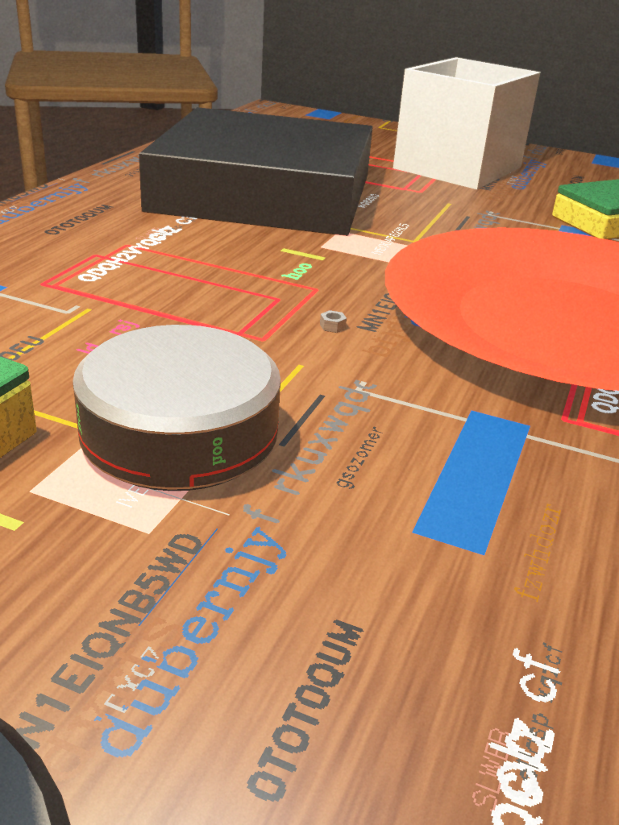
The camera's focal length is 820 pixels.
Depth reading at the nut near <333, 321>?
about 44.8 cm
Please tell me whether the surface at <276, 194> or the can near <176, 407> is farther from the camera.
the surface at <276, 194>
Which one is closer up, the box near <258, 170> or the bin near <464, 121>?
the box
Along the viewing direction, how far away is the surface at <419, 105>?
about 69.3 cm
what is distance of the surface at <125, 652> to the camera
about 25.6 cm
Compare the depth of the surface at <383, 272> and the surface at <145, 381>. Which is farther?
the surface at <383, 272>
